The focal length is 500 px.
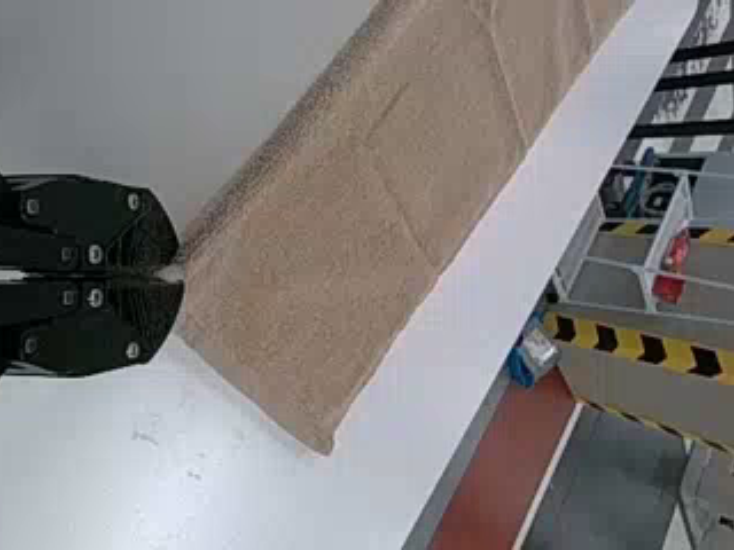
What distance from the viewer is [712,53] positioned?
196.0 centimetres

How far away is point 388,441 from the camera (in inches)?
17.99

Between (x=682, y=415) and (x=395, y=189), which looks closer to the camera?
(x=395, y=189)

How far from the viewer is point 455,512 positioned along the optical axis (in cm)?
217.4

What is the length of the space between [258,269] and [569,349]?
2.39 meters

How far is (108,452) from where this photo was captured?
0.28m

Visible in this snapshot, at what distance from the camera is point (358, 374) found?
0.41m

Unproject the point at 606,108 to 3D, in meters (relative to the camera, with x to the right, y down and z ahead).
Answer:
(0.328, -0.228, 0.690)

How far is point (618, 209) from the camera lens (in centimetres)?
268.6

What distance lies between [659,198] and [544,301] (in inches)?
33.22

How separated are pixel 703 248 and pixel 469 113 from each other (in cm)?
230.7

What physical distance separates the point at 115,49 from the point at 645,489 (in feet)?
17.87

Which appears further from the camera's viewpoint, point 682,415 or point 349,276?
point 682,415

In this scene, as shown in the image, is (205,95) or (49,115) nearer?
(49,115)

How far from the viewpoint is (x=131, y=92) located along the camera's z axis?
27.7 centimetres

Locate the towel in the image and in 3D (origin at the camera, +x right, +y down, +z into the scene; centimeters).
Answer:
[315, 285], at (-3.9, 0.8, 36.8)

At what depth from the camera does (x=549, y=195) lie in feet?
2.00

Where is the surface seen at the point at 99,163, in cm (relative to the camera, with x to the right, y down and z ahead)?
(-14.8, -6.2, 26.9)
